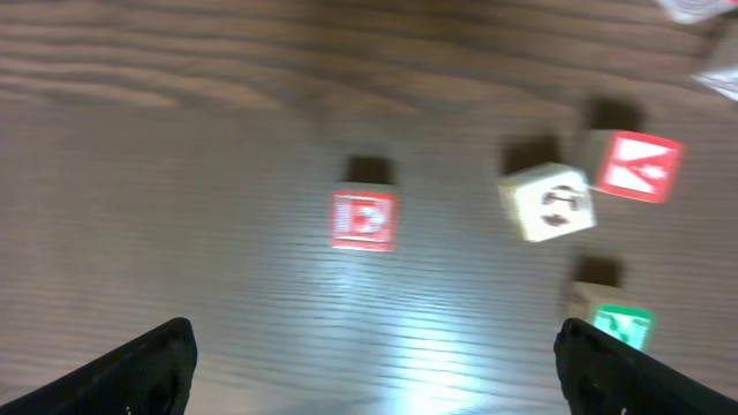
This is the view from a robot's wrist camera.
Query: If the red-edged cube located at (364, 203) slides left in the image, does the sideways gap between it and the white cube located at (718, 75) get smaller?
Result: no
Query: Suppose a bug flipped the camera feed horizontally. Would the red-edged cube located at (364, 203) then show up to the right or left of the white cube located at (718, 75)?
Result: right
